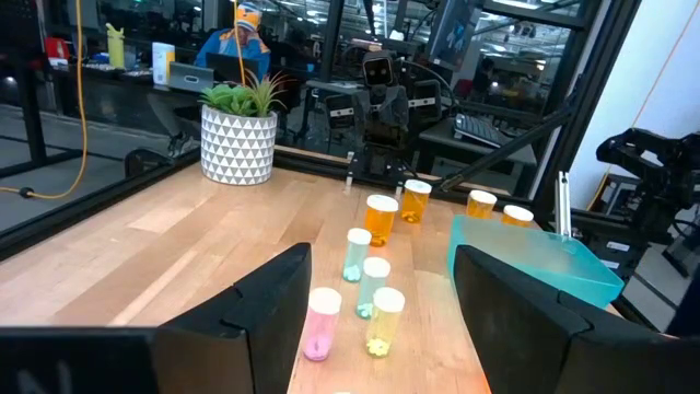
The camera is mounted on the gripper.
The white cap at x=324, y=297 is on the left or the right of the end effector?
left
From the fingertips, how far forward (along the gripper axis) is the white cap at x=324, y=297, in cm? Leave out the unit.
15.7
